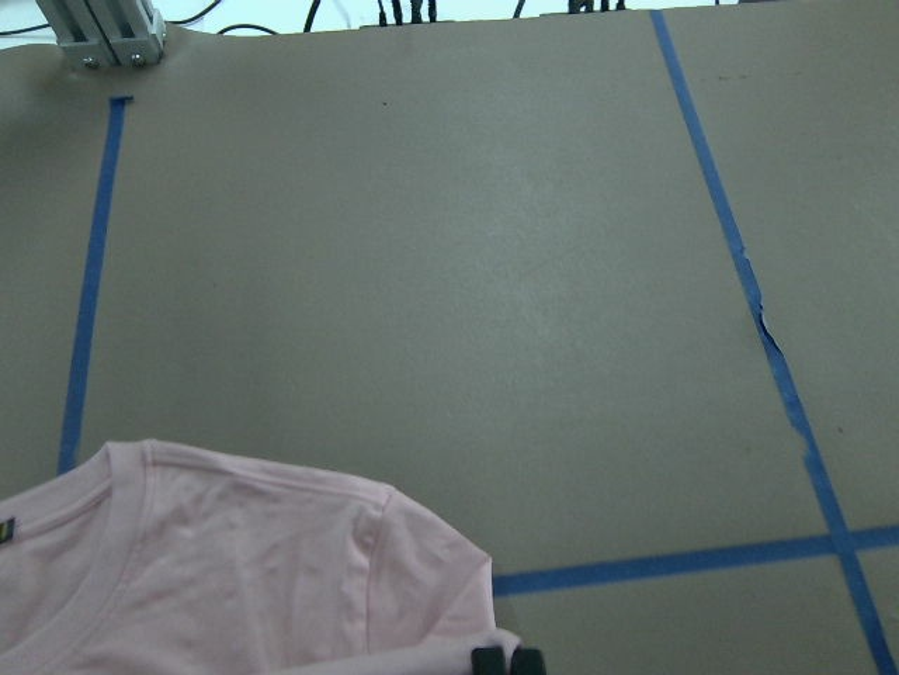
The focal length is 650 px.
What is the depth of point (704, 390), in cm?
36.8
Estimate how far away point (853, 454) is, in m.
0.352
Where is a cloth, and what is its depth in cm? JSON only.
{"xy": [166, 558], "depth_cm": 32.1}
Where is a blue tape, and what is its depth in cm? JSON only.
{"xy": [73, 415], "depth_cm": 35.4}
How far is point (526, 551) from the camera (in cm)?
32.6
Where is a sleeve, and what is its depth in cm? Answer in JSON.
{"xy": [429, 575], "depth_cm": 31.9}
